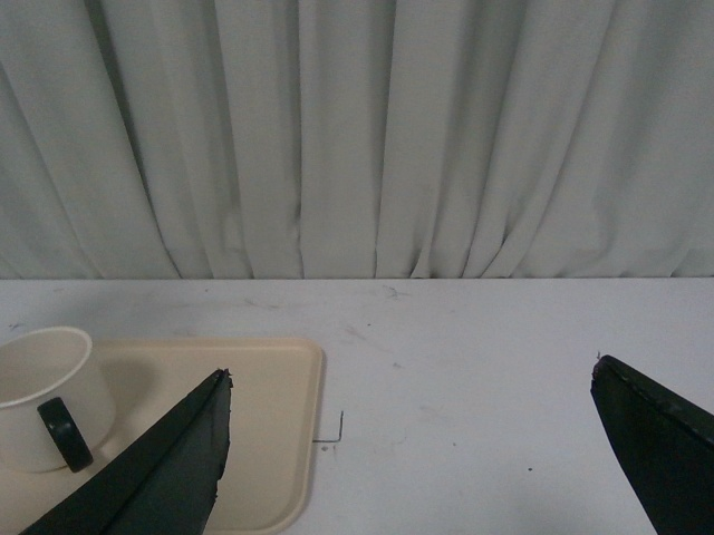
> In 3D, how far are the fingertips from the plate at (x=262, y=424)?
around 34.8 centimetres
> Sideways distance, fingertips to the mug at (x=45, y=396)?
23.6 centimetres to the left
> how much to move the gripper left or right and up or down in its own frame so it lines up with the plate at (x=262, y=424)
9.7 centimetres to the left, 26.0 centimetres down
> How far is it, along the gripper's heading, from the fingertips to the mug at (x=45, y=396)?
around 15.6 centimetres
